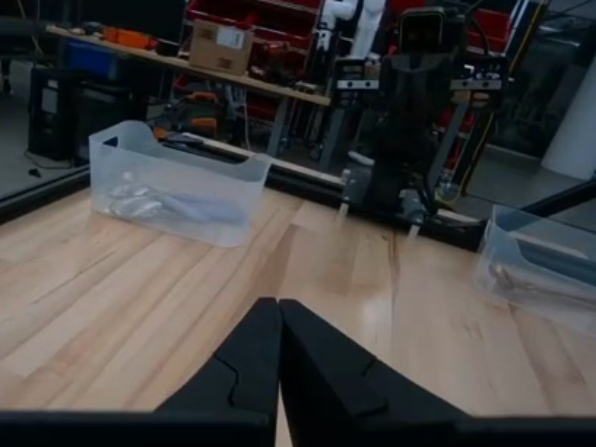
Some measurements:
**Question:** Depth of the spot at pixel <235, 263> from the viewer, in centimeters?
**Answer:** 49.4 centimeters

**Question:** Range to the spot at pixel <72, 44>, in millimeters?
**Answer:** 3136 millimeters

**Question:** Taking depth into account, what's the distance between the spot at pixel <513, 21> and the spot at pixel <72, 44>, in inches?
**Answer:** 124.3 inches

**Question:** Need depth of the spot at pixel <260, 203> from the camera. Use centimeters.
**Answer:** 68.0 centimeters

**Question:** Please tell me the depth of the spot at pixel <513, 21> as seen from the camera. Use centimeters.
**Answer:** 368.0 centimeters

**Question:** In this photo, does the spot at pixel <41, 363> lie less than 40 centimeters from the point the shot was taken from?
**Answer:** yes

